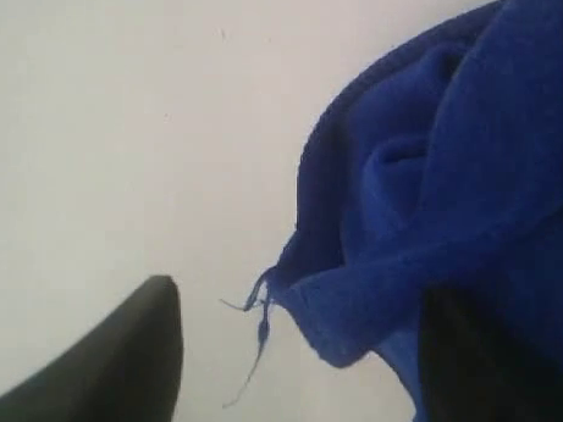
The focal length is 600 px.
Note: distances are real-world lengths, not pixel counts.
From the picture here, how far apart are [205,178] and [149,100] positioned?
6.6cm

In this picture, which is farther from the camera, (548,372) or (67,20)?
(67,20)

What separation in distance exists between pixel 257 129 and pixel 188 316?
128mm

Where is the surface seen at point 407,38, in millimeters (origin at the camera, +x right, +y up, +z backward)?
(49, 68, -231)

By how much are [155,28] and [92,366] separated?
29.2 centimetres

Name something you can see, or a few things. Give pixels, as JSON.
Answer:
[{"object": "towel", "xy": [495, 179]}]

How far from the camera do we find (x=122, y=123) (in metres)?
0.38

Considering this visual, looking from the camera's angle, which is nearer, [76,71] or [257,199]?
[257,199]

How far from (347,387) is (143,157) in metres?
0.18

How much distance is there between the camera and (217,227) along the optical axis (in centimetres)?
33.1

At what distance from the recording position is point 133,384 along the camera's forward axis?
0.09 m

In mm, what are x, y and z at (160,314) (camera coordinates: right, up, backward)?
(-20, -17, -103)

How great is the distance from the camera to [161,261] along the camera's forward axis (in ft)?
1.22

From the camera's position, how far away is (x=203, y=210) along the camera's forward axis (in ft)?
1.11

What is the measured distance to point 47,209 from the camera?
46.8 centimetres

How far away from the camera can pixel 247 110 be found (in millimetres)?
301

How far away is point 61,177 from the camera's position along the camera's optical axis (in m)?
0.45

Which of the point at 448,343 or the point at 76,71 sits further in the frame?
the point at 76,71
